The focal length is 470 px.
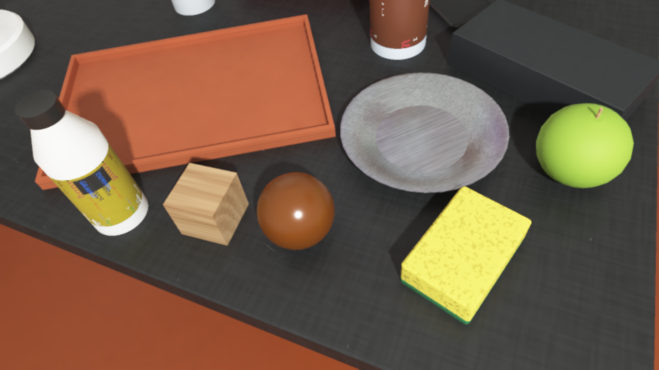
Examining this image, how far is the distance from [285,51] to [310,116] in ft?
0.411

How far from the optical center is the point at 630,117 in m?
0.477

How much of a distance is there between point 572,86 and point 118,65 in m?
0.533

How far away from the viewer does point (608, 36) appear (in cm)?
55.9

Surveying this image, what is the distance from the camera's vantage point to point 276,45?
60.0cm

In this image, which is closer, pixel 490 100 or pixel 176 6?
pixel 490 100

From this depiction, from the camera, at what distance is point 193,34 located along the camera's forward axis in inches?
24.09

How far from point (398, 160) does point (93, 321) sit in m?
1.146

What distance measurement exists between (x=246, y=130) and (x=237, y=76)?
0.095 meters

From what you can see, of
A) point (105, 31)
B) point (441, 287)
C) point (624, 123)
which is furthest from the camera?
point (105, 31)

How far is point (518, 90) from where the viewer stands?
499mm

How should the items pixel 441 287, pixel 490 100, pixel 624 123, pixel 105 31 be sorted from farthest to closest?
1. pixel 105 31
2. pixel 490 100
3. pixel 624 123
4. pixel 441 287

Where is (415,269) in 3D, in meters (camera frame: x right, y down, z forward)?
(0.067, 0.065, 0.361)

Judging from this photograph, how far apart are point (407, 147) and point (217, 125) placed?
0.212 metres

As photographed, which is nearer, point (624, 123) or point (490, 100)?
point (624, 123)

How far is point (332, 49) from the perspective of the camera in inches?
23.22

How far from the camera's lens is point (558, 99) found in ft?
1.536

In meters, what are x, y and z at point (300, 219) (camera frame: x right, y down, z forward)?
(-0.023, 0.027, 0.369)

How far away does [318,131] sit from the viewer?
486 mm

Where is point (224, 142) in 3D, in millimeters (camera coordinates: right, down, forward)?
(-113, -46, 502)

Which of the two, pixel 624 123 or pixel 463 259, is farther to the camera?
pixel 624 123

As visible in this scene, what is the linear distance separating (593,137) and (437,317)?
7.66 inches

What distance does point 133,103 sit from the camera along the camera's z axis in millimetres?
555
